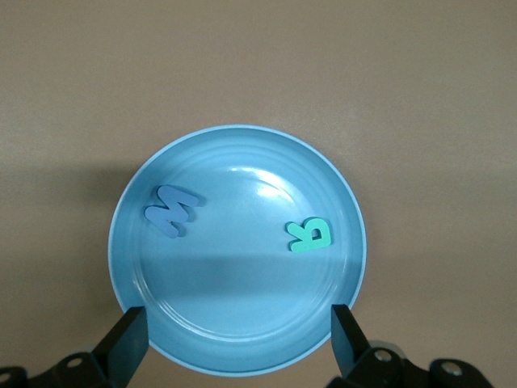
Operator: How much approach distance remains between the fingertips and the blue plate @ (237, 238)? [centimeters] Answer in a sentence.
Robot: The remaining forward travel before the fingers are even with the blue plate @ (237, 238) is 9.7 cm.
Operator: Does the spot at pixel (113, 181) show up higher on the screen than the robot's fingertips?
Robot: Yes.
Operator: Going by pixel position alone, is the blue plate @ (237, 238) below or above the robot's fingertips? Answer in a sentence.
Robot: The blue plate @ (237, 238) appears above the robot's fingertips in the photo.
